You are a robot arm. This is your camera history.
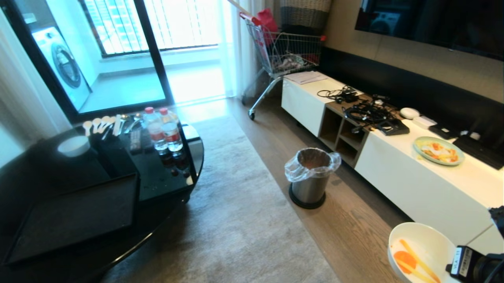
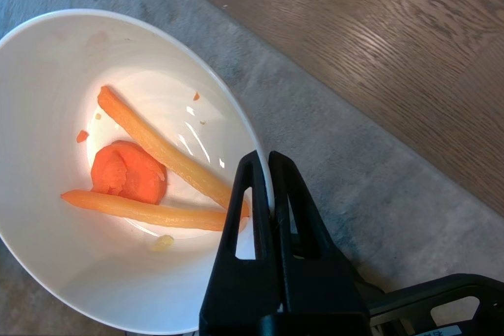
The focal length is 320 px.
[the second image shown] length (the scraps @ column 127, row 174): 1.5 inches
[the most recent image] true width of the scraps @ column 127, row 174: 1.0 inches
